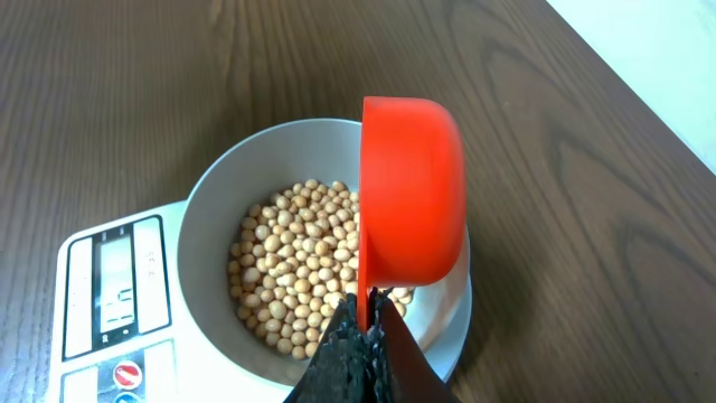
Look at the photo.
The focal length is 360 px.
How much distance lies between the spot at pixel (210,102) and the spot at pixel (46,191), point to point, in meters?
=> Around 0.127 m
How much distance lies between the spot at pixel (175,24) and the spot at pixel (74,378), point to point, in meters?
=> Around 0.299 m
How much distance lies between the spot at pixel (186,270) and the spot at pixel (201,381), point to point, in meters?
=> Around 0.069 m
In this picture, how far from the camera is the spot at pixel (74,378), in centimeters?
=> Around 17.7 cm
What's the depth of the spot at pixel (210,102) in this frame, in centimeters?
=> Around 29.1 cm
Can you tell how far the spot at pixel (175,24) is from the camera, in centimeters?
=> Around 33.5 cm
